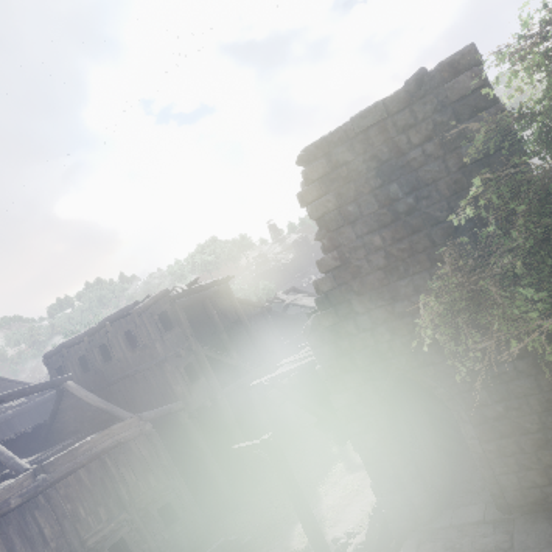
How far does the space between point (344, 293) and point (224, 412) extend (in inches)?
575

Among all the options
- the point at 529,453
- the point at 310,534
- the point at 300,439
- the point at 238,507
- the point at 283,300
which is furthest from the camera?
the point at 283,300

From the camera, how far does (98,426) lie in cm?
2183

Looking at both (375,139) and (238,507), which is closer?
(375,139)

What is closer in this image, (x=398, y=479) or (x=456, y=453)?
(x=398, y=479)

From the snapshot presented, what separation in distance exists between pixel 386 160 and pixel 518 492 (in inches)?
316

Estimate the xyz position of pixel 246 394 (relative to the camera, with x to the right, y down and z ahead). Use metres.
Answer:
(-1.79, 7.21, 29.35)

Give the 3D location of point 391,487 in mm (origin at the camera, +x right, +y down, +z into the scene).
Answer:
(2939, 5458, 12423)

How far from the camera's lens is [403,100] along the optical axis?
10789 millimetres

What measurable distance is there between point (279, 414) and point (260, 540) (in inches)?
514

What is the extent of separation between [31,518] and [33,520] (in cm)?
8

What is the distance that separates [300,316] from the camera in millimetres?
36554

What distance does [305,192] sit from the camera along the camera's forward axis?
1201 centimetres

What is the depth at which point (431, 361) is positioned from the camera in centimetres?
1144

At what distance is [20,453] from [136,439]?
8.89m

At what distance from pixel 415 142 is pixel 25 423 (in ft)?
113

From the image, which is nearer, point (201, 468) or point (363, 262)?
point (363, 262)

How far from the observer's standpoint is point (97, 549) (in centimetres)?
1675

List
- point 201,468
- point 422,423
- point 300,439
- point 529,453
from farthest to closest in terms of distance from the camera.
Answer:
point 300,439 > point 201,468 > point 422,423 > point 529,453

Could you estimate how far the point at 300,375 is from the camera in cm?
1345

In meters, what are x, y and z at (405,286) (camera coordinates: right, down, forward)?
(2.93, 0.31, 11.42)

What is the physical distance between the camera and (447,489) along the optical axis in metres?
12.9

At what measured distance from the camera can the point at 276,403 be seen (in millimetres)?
13325
